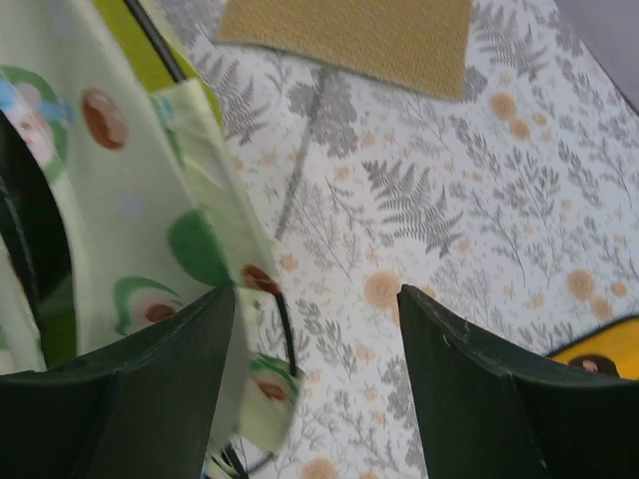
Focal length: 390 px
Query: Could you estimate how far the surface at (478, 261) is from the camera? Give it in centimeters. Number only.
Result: 49.6
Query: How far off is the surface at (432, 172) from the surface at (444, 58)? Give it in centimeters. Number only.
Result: 16.6
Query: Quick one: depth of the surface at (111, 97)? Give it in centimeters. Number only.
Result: 11.6
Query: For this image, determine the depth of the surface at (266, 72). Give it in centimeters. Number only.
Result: 51.3
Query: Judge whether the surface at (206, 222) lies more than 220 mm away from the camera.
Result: no
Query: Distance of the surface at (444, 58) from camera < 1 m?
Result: yes
